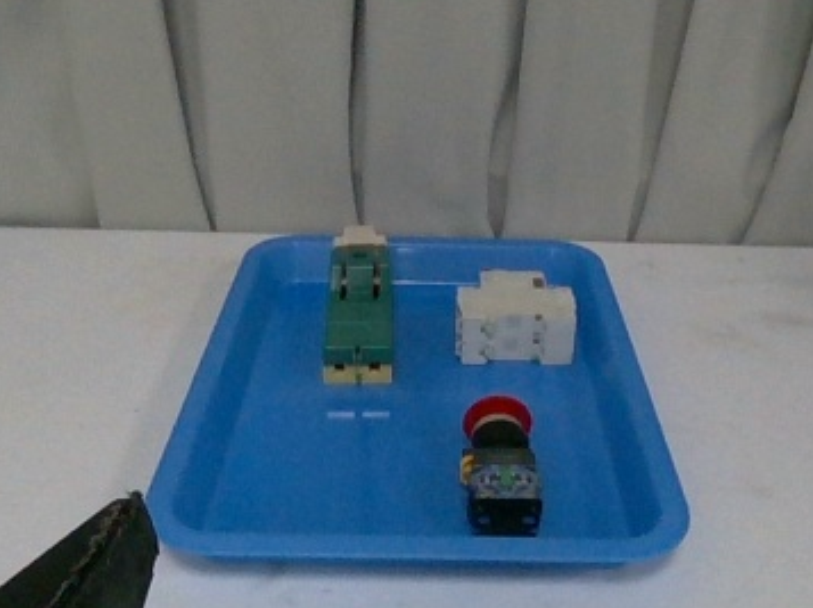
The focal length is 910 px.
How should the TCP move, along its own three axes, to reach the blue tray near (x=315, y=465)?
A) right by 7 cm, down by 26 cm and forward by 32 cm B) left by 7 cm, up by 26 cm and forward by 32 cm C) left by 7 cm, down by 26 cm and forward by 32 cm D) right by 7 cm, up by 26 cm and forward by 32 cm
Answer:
C)
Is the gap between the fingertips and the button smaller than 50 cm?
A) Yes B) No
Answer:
A)
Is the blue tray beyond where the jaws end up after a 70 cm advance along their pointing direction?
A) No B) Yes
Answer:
A)
